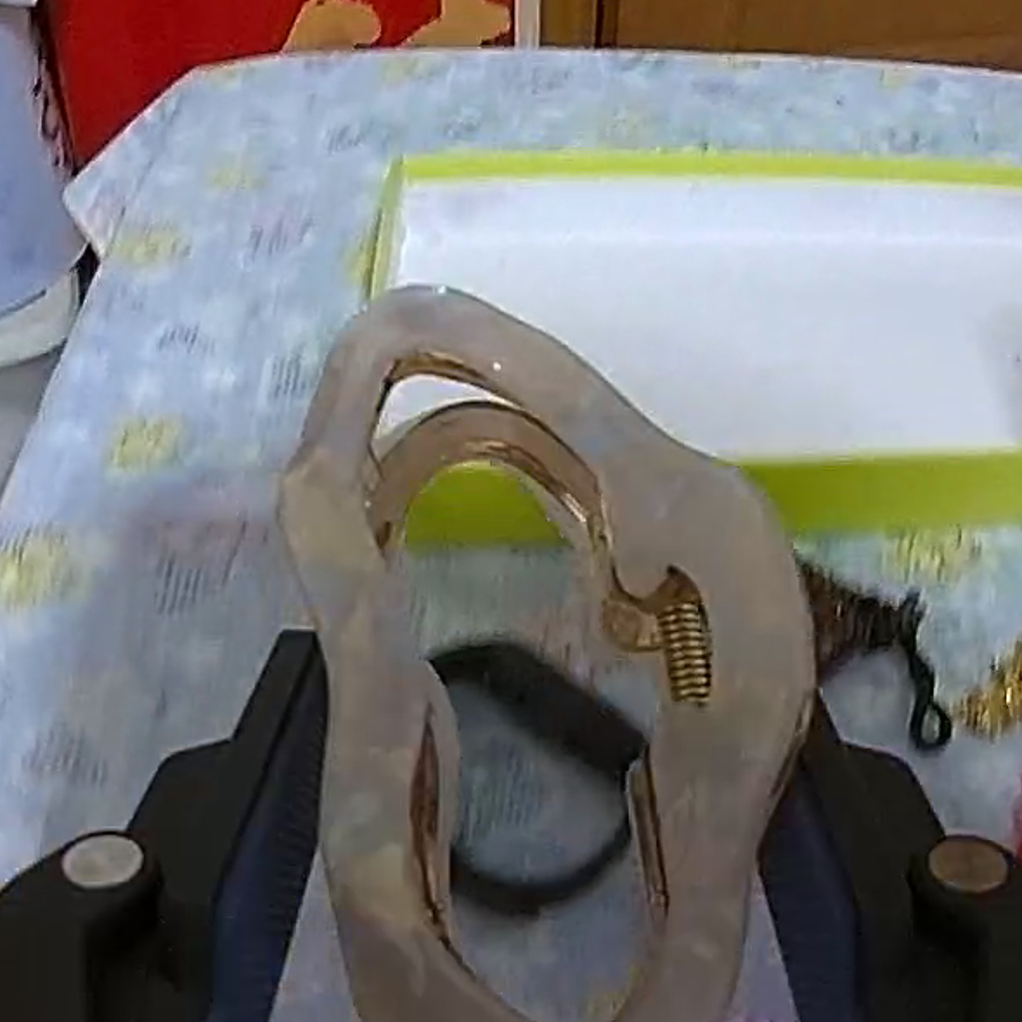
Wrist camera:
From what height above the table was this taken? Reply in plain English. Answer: The lens's height over the table is 215 millimeters.
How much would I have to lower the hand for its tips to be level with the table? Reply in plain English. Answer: The tool tip's height over the table is 103 millimeters.
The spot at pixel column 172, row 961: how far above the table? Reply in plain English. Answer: Relative to the table, the height of the spot at pixel column 172, row 961 is 137 millimeters.
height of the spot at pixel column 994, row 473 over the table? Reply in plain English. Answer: The spot at pixel column 994, row 473 is 24 millimeters above the table.
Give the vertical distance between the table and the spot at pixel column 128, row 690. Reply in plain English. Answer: Relative to the table, the height of the spot at pixel column 128, row 690 is 0 millimeters.
